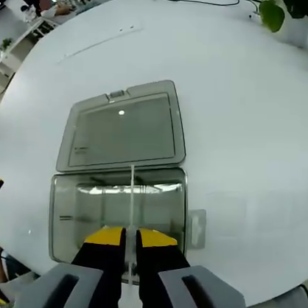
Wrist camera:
Camera-to-spot at pixel <194, 176> range?
Answer:
Around 0.177 m
depth of the spot at pixel <243, 139>
Answer:
Around 0.176 m
Depth reading at the spot at pixel <35, 122>?
Answer:
Around 0.288 m
Tell me which of the spot at pixel <252, 228> and the spot at pixel <11, 216> sits nearer to the lens.
Answer:
The spot at pixel <252, 228>
